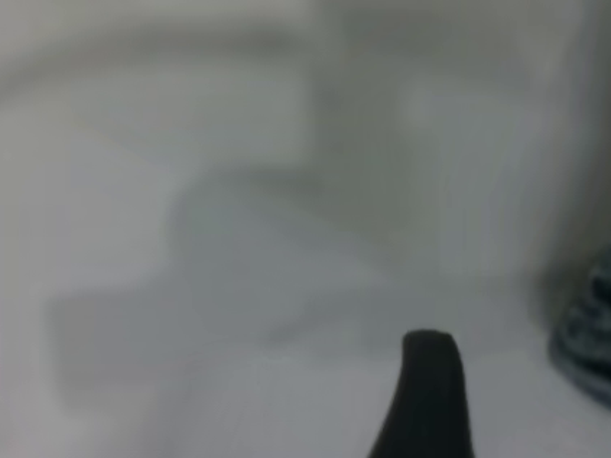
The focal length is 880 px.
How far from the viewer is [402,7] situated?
132 millimetres

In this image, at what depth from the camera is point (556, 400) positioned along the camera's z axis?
0.15m

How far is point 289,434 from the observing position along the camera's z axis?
0.484 feet

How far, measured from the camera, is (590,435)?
152 millimetres

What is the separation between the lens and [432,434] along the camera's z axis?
9.8 cm

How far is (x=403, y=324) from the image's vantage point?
14.5 cm
